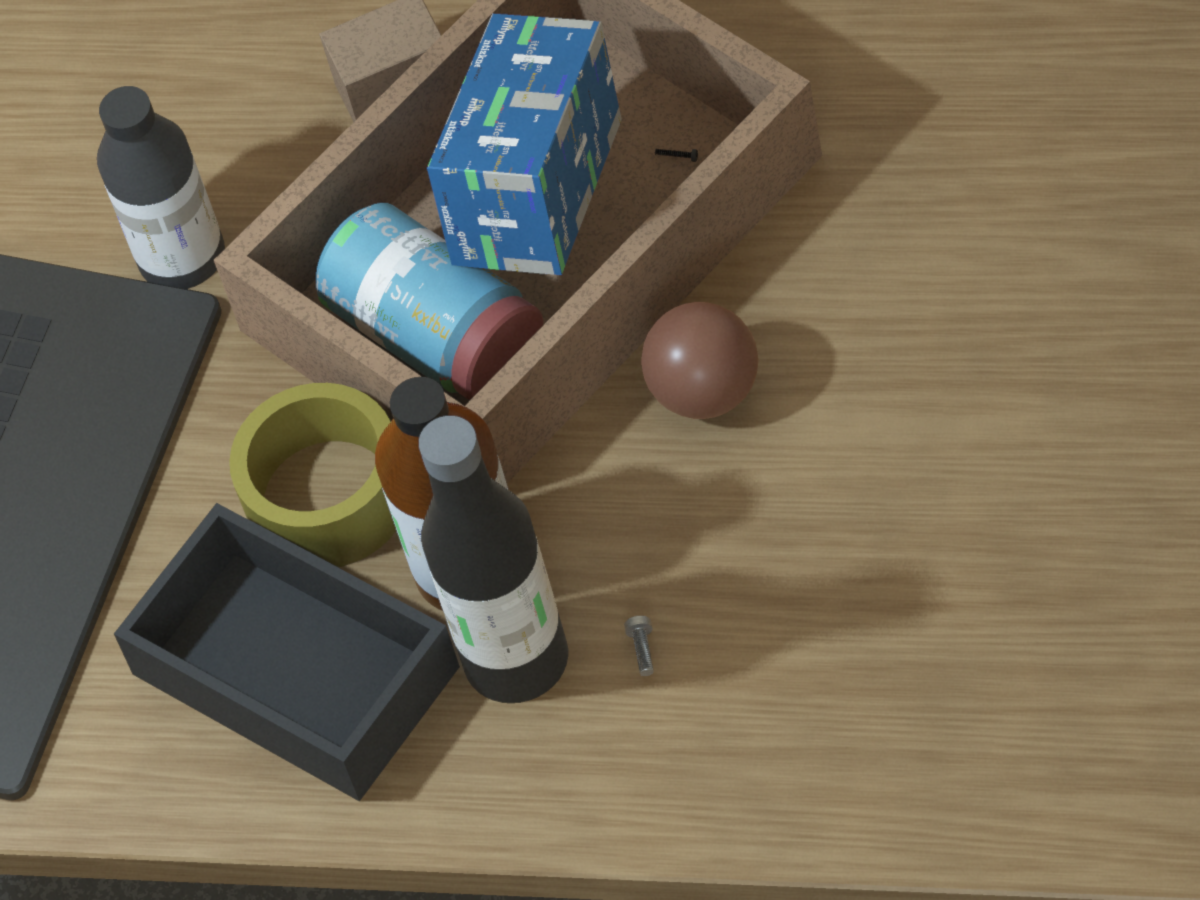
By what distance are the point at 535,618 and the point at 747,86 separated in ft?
1.25

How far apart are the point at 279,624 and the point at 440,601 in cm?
13.9

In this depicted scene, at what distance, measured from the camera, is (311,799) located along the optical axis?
2510mm

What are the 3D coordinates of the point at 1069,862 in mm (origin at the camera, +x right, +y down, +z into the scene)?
(251, 221, 2426)

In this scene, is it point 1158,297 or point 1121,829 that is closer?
point 1121,829

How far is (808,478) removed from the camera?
2.57 m

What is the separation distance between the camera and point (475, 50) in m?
2.69

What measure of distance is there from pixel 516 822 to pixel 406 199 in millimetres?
427

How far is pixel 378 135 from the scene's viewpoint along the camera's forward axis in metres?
2.66

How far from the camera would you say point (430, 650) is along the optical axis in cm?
249.8

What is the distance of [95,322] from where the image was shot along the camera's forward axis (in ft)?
8.81

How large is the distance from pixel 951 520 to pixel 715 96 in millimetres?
321

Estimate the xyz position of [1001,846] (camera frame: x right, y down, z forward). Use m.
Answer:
(0.216, 0.213, 2.436)

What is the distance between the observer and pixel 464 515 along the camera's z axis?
2379 millimetres

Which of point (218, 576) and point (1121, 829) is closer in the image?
point (1121, 829)

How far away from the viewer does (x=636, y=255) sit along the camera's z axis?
258.0 centimetres
